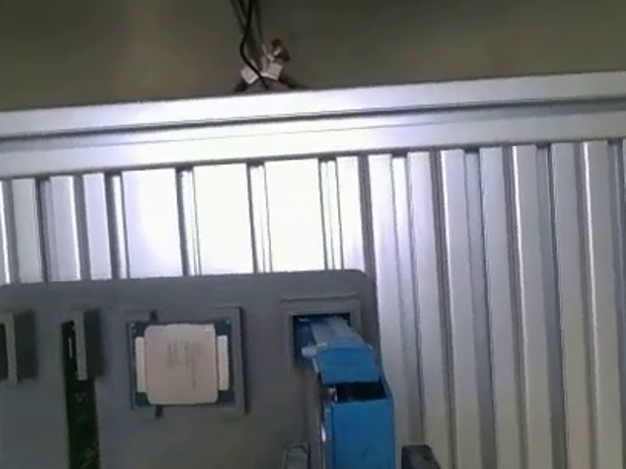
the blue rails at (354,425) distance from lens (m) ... 0.171
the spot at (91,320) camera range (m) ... 0.310
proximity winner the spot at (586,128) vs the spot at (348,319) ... spot at (348,319)
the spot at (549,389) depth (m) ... 0.330
